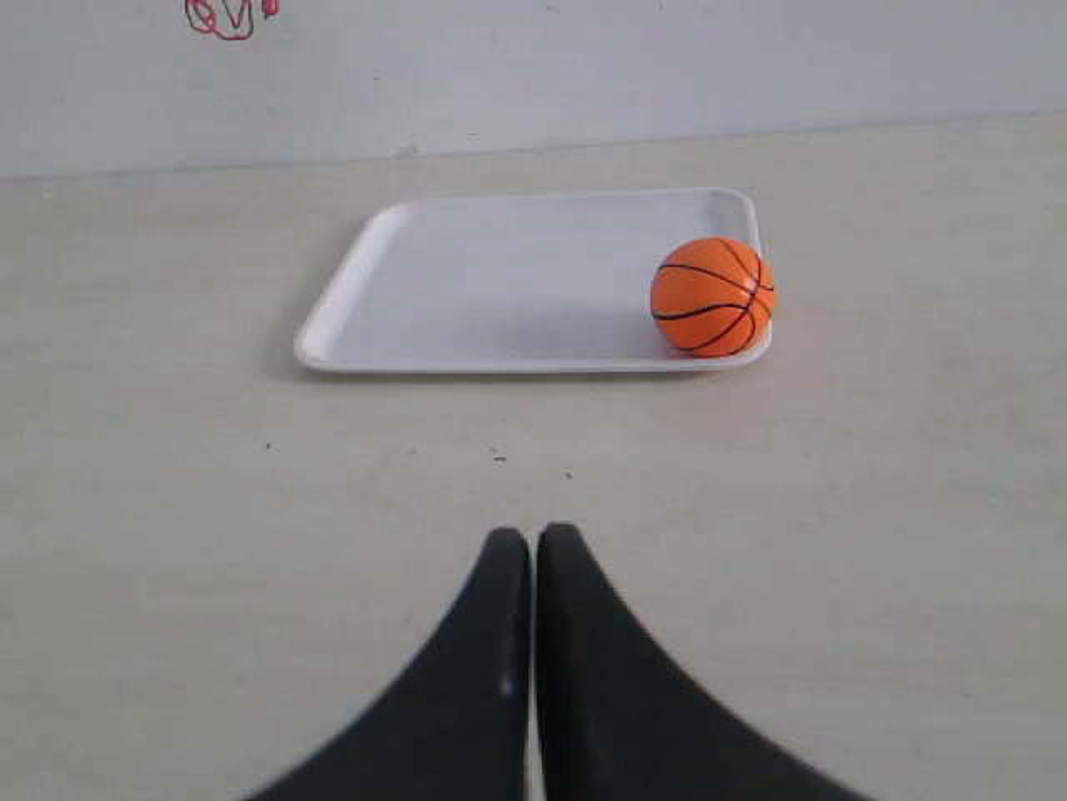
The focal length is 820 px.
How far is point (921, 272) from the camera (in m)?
0.461
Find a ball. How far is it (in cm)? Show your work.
Position in the image: (712, 296)
Endpoints: (651, 298), (774, 298)
Span in pixels = 774 - 651 = 123 px
Actual span ≈ 5.8 cm
Depth = focal length × actual span / span in pixels = 820 × 5.8 / 123 = 38.7 cm
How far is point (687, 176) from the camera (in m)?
0.593
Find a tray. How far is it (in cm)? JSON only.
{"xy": [502, 284], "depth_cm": 50.3}
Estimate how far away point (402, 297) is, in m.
0.505
